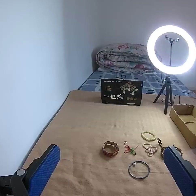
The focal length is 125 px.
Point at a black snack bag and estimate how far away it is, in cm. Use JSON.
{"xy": [122, 93], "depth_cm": 69.6}
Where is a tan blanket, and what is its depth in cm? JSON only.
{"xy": [90, 124], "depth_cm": 56.7}
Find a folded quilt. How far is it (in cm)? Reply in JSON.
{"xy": [122, 58], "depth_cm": 129.1}
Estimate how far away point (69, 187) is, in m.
0.31
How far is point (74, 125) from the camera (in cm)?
55.5
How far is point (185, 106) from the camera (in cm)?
60.3
